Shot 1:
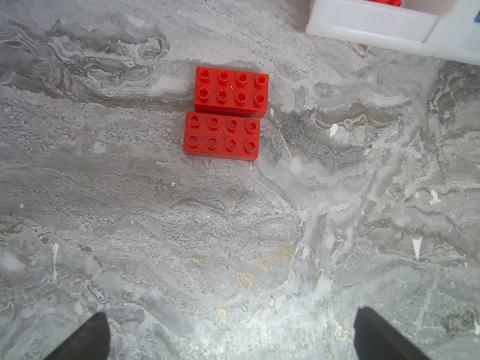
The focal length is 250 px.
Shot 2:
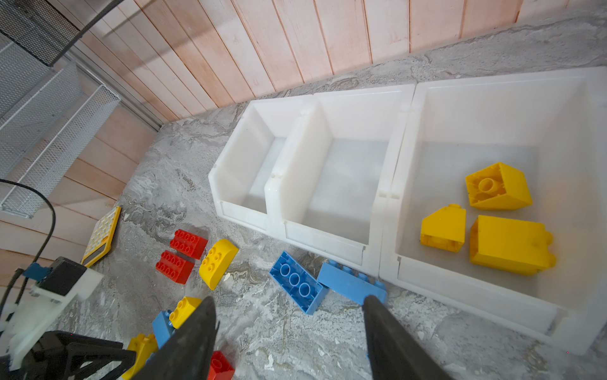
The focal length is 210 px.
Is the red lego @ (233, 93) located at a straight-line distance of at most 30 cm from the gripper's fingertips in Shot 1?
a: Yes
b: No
a: Yes

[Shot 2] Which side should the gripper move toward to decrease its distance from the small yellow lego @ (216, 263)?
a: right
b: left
b: left

